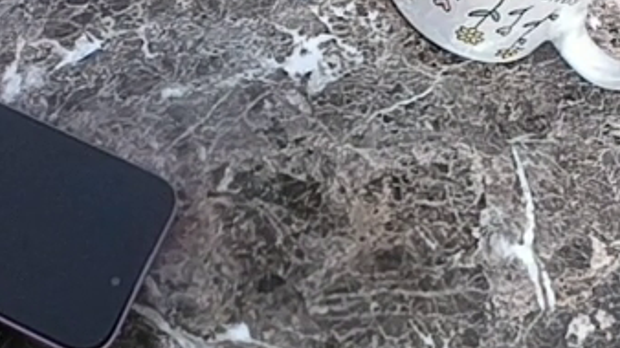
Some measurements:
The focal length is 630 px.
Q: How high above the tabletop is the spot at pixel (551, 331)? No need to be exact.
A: About 0.00 meters.
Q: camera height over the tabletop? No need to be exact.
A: About 0.22 meters.
